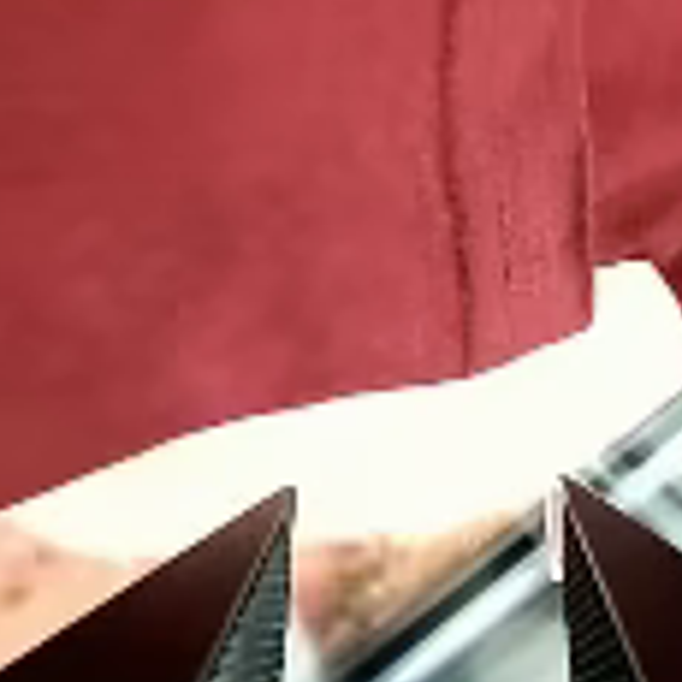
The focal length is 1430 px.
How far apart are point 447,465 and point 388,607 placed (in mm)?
34

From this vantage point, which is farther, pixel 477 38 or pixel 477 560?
pixel 477 560

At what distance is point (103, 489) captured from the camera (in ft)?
0.732

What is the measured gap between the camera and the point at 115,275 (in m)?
0.200

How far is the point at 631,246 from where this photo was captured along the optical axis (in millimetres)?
258

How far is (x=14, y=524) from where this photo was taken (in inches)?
8.56

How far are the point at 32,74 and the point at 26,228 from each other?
0.022m

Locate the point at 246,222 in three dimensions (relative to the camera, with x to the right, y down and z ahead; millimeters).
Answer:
(-14, -17, 207)

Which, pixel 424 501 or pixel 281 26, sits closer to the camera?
pixel 281 26

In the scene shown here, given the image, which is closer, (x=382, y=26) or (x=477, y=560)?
(x=382, y=26)

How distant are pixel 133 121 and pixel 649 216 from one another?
4.21 inches

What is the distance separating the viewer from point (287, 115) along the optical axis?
0.200 meters

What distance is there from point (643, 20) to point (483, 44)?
0.105ft

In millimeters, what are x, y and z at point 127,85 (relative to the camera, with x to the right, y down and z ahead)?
(-27, -33, 184)

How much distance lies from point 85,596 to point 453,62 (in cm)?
10.4

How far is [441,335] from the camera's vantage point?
241 mm

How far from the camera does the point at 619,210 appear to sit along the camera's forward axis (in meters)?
0.248

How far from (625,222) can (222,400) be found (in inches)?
3.17

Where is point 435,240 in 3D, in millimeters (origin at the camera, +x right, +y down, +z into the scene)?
(15, -16, 228)

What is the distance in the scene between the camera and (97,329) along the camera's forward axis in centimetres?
20.4

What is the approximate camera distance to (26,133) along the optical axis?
18.1 cm
